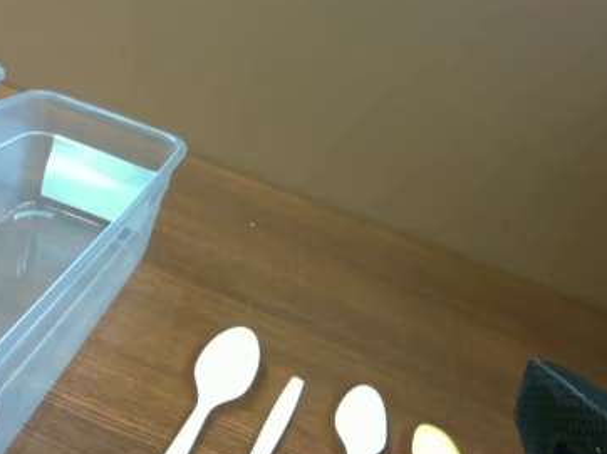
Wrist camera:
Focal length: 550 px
From the current fingertip position, the white spoon at (361, 411) is reached by moving 6.8cm to the right, 20.4cm down and 18.3cm forward.
